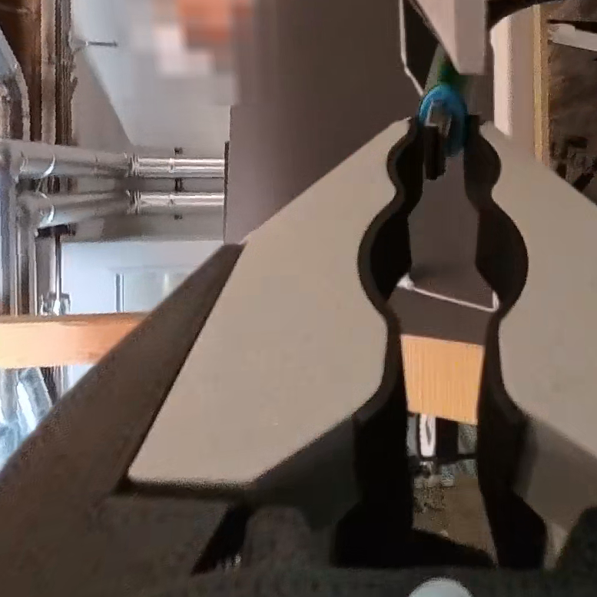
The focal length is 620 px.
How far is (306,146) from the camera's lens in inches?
18.76

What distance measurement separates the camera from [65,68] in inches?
176.59

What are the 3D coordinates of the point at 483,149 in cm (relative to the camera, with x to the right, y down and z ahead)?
(3.6, -2.9, 11.2)

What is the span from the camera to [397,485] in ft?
0.679

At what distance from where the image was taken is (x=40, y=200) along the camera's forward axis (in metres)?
3.422

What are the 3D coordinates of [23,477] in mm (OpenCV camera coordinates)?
(-26, 17, 76)

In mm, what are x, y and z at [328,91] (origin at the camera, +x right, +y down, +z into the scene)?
(23, -157, 452)

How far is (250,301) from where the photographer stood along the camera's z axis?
0.090m

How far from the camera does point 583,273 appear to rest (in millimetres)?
83

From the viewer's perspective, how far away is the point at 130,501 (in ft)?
0.236

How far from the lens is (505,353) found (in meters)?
0.075

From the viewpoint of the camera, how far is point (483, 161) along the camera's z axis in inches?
4.39
